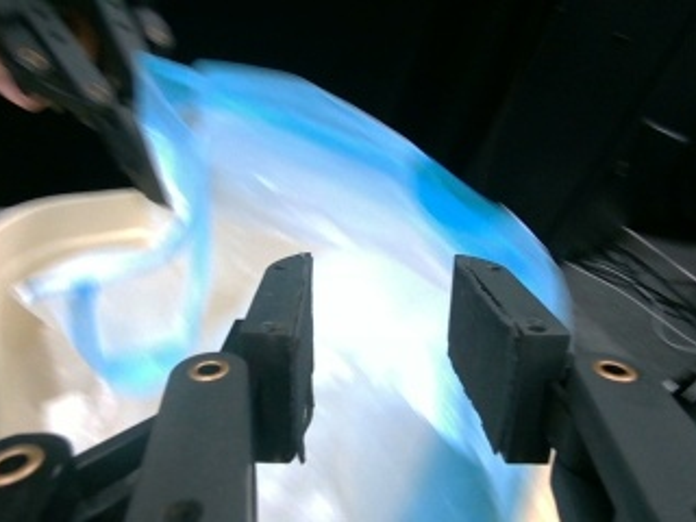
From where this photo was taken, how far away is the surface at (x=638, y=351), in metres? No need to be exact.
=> Roughly 1.74 metres
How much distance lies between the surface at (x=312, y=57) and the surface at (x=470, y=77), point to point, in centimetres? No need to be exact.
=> Roughly 54 centimetres
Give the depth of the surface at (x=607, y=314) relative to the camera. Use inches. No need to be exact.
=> Roughly 74 inches
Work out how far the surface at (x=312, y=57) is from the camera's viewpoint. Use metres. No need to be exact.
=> Roughly 1.41 metres
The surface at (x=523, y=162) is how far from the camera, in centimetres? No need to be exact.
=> Roughly 167 centimetres
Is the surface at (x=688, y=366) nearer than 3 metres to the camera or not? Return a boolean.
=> True
